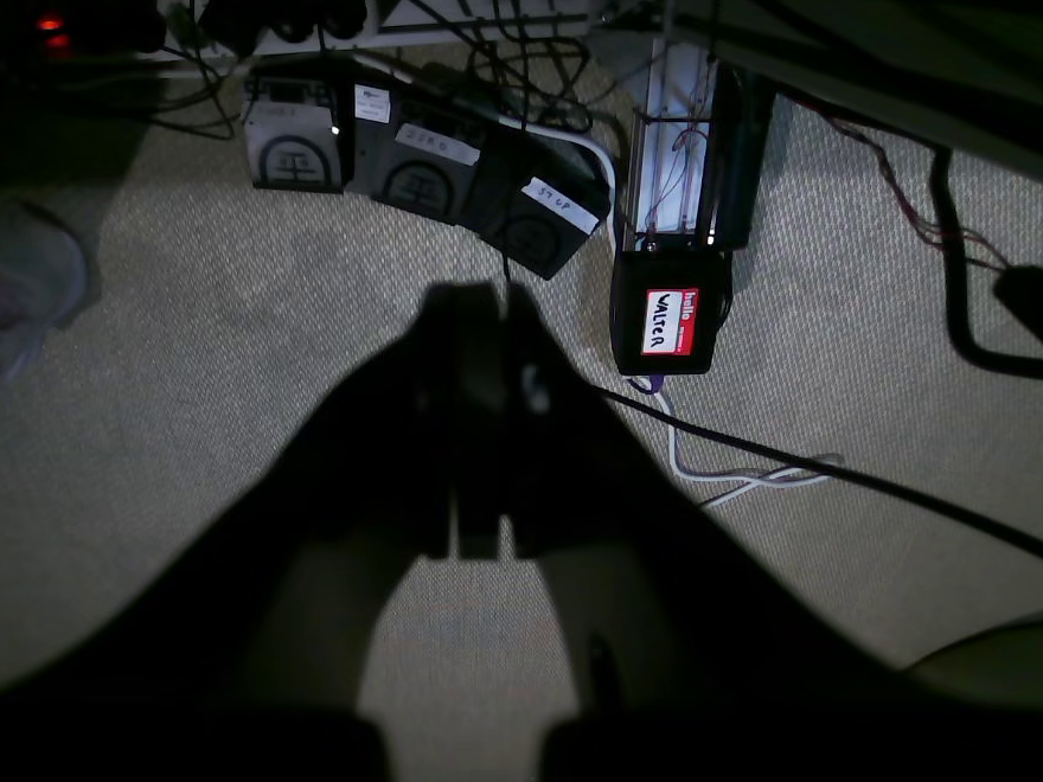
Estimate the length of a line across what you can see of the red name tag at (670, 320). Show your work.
Actual span: about 6.7 cm
Edge pixels: (668, 354), (673, 289)
Span in pixels = sqrt((673 - 668)^2 + (354 - 289)^2) = 65 px
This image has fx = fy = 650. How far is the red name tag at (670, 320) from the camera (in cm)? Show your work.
Distance from the camera = focal length * actual span / span in pixels = 650 * 6.7 / 65 = 67.0 cm
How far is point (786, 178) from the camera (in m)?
0.688
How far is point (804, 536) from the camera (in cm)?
97.5
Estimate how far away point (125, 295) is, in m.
0.750
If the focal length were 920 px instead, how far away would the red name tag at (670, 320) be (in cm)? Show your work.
Distance from the camera = focal length * actual span / span in pixels = 920 * 6.7 / 65 = 94.8 cm
